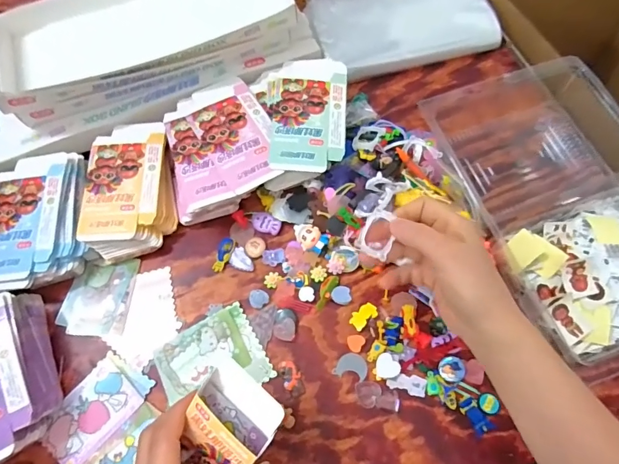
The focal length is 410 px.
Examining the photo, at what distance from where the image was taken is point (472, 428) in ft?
1.272

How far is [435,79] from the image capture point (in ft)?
1.836

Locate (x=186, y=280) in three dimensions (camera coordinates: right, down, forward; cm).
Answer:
(-13.8, 5.4, 46.4)

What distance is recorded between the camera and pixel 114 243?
0.453m

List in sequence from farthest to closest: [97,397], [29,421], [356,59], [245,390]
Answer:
1. [356,59]
2. [97,397]
3. [29,421]
4. [245,390]

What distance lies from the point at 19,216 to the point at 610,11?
0.996m

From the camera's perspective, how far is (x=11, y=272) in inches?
16.92

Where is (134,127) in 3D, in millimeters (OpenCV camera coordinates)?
(-210, -125, 498)

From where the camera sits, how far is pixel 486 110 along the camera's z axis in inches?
20.87

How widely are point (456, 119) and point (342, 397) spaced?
362 millimetres

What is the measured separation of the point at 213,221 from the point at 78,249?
146mm

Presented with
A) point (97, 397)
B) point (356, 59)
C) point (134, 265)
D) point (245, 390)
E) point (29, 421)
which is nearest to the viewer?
point (245, 390)

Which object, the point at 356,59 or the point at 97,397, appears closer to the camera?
the point at 97,397

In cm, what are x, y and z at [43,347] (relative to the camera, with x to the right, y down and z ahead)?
(-27.5, 11.9, 42.8)

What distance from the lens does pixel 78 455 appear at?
38.9 cm

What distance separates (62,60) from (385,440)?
1.914ft

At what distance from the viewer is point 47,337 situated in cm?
43.8

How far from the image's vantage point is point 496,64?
568mm

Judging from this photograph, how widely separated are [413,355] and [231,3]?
49.6 cm

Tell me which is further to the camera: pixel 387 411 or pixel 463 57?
pixel 463 57

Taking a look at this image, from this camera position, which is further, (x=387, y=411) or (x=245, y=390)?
(x=387, y=411)

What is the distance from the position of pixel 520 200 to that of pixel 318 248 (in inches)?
9.46

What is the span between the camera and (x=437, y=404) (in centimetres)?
40.0
